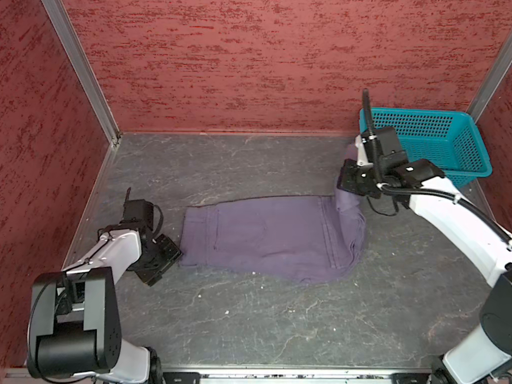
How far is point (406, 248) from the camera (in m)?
0.97
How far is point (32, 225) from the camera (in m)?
0.85
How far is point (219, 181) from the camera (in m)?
1.12
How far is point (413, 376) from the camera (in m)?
0.77
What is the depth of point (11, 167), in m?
0.78
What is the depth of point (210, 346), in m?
0.81
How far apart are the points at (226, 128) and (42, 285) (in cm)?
87.2
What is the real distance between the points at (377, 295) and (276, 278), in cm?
25.3
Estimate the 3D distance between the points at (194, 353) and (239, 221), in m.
0.34
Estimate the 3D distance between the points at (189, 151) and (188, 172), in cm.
8.7
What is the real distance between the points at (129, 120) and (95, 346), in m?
0.92
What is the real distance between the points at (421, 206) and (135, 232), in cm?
49.4
